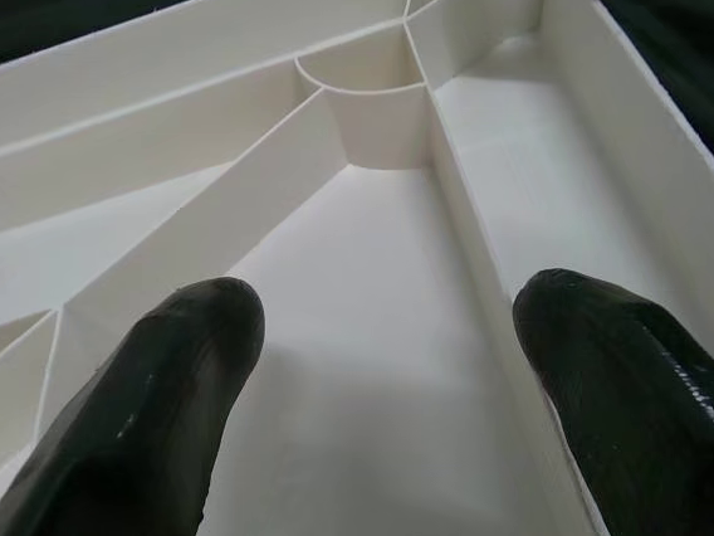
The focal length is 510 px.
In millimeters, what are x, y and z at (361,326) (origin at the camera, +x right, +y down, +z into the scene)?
(1, 16, 140)

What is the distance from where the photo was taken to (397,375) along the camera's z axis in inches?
5.10

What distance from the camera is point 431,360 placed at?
0.13 metres

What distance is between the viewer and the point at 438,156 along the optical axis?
15.7 cm

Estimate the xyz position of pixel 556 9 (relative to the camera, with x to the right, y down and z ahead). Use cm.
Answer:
(6.9, -9.0, 17.5)

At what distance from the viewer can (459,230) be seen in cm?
14.6

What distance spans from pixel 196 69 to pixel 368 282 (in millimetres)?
102

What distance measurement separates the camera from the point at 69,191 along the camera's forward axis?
188 millimetres

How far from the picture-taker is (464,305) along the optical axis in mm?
137

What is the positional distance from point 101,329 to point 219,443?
0.08 metres

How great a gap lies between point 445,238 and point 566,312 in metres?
0.07

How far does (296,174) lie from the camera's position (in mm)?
162

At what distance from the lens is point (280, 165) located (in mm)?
158

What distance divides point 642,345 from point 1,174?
0.712 feet

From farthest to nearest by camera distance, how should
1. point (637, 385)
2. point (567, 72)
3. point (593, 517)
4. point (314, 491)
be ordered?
point (567, 72)
point (314, 491)
point (593, 517)
point (637, 385)

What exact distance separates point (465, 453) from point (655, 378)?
0.202ft

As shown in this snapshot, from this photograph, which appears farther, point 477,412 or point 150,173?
point 150,173

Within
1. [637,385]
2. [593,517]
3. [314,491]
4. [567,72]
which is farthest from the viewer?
[567,72]

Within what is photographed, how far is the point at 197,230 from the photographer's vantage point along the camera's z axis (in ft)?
0.50

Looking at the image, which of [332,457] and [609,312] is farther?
[332,457]

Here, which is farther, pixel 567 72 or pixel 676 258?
pixel 567 72

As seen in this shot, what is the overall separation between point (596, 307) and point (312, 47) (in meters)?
0.14

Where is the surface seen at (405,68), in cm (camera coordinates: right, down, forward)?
(1.7, -7.0, 17.8)
